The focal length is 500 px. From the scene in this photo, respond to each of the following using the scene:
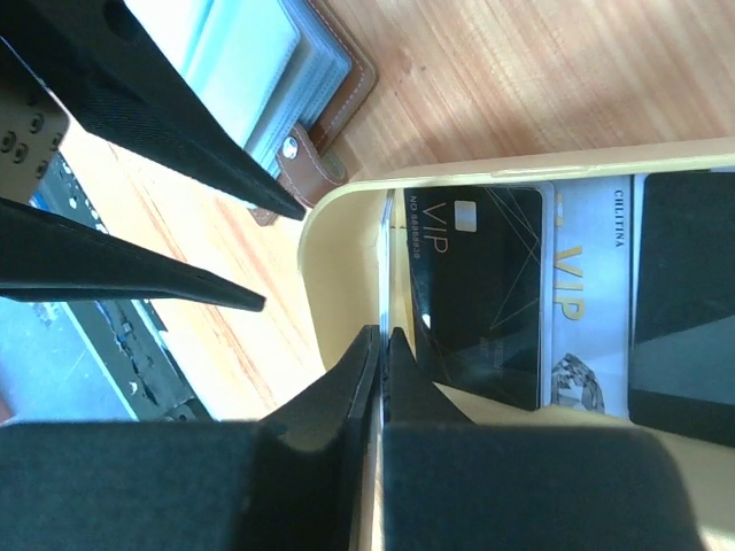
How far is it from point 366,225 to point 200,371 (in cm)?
21.1

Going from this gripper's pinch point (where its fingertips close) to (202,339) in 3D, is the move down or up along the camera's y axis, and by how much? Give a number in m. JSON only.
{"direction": "down", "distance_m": 0.023}

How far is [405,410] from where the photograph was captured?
0.274 feet

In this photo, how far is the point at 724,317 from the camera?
0.441 ft

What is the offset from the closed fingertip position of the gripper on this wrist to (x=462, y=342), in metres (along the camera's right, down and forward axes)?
(0.033, 0.008, 0.045)

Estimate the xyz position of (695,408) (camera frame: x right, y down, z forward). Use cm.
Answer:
(10.3, 4.2, 14.8)

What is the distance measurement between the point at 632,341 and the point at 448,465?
148 millimetres

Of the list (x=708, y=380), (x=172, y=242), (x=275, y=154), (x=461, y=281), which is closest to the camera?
(x=708, y=380)

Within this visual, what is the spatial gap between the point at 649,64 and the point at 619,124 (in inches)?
0.71

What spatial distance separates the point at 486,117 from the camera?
17.0 cm

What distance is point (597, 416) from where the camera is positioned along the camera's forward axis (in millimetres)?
171

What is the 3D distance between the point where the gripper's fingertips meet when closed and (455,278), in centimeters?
4.9

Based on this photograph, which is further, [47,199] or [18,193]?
[47,199]

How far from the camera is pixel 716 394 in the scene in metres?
0.14

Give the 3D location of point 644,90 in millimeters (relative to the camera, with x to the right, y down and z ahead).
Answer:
(81, -54, 138)

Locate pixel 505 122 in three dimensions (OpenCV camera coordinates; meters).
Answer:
(0.048, -0.053, 0.166)

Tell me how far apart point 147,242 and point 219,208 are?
87 mm

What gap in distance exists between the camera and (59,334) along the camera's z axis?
0.47 m

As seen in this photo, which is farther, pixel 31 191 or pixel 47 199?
pixel 47 199

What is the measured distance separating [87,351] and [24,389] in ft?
0.73

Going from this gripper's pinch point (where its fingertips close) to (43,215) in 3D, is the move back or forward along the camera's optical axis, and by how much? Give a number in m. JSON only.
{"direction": "back", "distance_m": 0.035}

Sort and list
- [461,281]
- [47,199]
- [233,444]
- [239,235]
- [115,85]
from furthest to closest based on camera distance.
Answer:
[47,199], [239,235], [461,281], [115,85], [233,444]

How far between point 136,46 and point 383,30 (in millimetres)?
94

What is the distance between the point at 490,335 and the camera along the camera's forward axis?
0.18 metres

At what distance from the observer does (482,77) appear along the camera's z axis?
16.5 cm

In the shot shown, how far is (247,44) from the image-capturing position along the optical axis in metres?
0.20

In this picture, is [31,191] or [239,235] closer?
[31,191]
